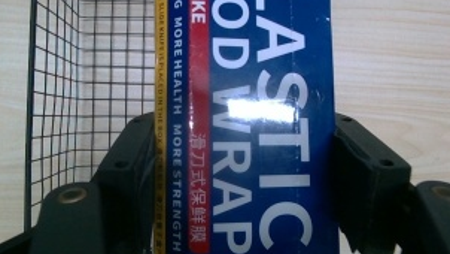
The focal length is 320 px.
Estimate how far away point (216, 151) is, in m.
0.082
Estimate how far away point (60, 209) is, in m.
0.062
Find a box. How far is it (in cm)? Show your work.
Pixel: (246, 229)
Endpoints: (157, 115), (333, 115)
Apparent span = 333 - 157 = 176 px
Physical span ≈ 4.8 cm
Depth = focal length * physical span / apparent span = 320 * 4.8 / 176 = 8.7 cm
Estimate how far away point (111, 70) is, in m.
0.256
